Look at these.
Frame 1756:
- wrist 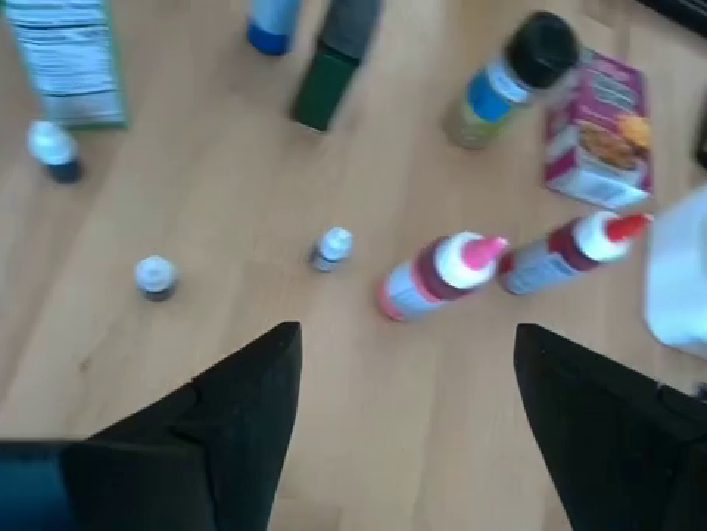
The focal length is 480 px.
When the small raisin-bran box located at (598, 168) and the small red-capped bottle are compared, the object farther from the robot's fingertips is the small raisin-bran box.
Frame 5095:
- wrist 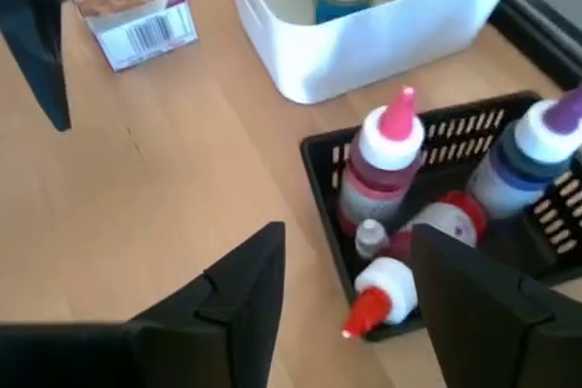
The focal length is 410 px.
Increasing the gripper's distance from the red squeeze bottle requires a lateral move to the left.
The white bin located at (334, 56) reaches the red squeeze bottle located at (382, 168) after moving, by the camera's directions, 0.7 inches to the right, 2.9 inches down and 3.0 inches back.
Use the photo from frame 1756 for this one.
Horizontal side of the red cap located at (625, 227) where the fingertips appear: left
